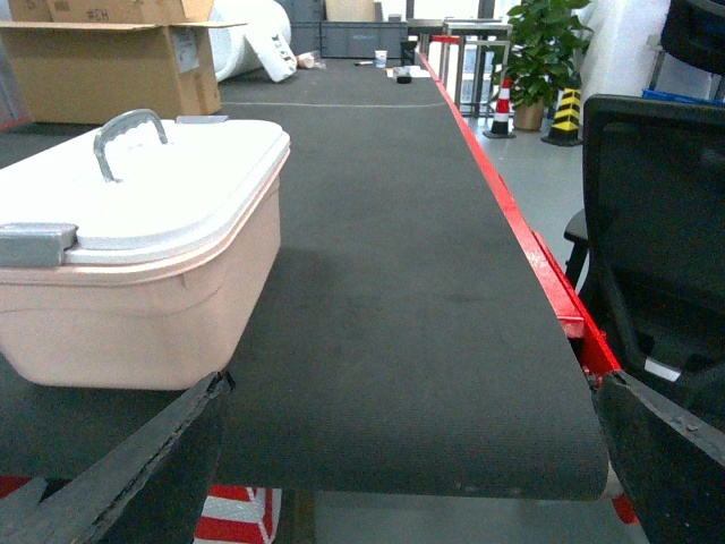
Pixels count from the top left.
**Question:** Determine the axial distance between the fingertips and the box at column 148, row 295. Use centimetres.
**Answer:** 18.2

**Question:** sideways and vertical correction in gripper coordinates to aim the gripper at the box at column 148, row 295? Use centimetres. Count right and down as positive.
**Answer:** (-16.2, 9.2)

